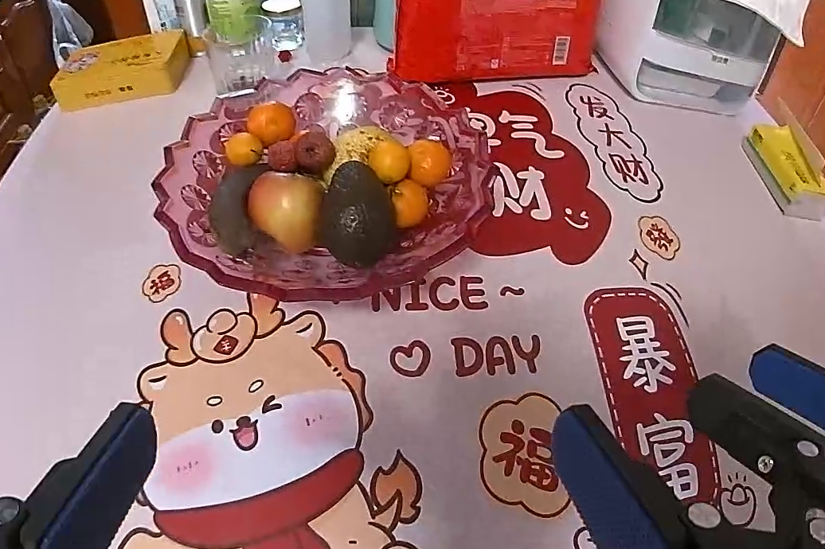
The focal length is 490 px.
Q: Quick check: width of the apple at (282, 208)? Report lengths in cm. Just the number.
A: 5.7
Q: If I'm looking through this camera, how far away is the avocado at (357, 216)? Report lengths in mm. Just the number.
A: 349
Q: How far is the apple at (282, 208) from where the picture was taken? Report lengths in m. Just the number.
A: 0.362
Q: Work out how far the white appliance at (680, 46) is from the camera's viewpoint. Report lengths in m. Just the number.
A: 0.461
